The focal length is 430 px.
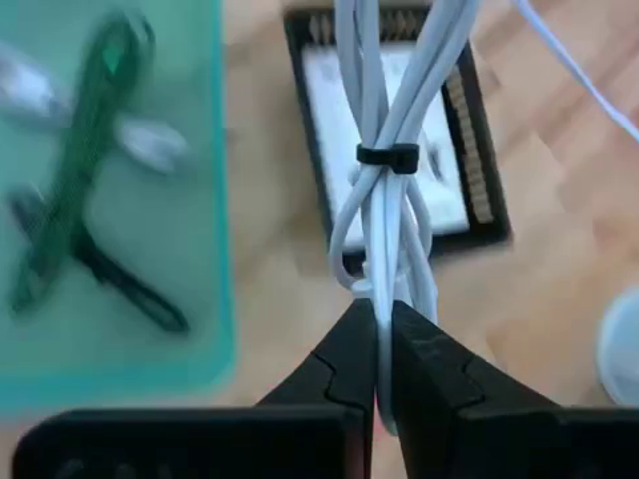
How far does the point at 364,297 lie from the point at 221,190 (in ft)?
0.61

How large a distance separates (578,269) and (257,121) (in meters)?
0.27

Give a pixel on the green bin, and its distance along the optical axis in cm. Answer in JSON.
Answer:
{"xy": [69, 359], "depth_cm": 24.6}

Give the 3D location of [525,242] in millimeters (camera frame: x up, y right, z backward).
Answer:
(-3, 158, -322)

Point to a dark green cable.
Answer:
[79, 173]

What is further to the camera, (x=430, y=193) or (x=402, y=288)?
(x=430, y=193)

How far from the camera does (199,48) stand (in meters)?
0.28

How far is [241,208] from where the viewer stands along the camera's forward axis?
275 mm

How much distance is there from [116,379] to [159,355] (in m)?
0.03

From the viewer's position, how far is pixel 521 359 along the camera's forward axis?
1.027 ft

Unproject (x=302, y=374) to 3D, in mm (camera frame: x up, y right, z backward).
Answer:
(-21, -3, -67)

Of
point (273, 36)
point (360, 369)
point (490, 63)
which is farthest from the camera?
point (490, 63)

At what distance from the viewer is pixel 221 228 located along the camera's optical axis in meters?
0.27

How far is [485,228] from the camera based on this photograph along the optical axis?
26.3cm

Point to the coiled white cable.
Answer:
(386, 220)

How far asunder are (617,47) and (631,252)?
0.18 meters

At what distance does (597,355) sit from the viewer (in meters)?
0.33

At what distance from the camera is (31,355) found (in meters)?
0.24

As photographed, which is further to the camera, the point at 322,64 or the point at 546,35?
the point at 546,35

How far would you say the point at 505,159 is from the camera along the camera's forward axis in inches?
12.79
